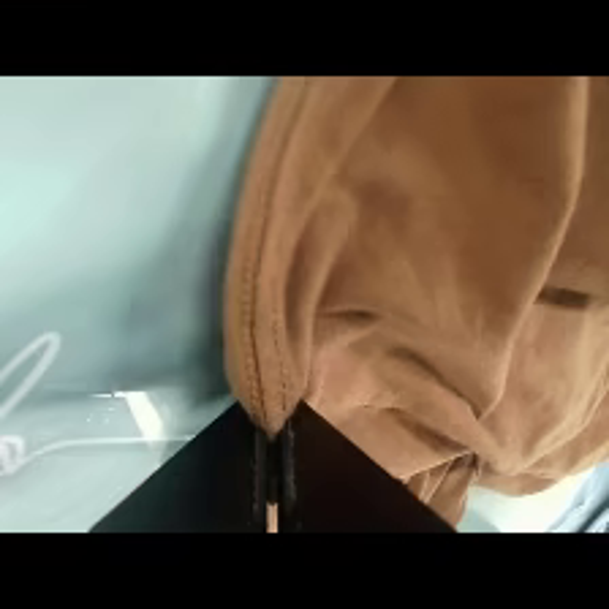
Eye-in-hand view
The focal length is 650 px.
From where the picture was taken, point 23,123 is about 108 mm away.
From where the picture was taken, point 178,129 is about 125 mm away.
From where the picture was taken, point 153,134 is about 123 mm away.
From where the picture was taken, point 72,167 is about 117 mm away.
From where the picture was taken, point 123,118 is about 118 mm away.
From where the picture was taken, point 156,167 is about 126 mm away.
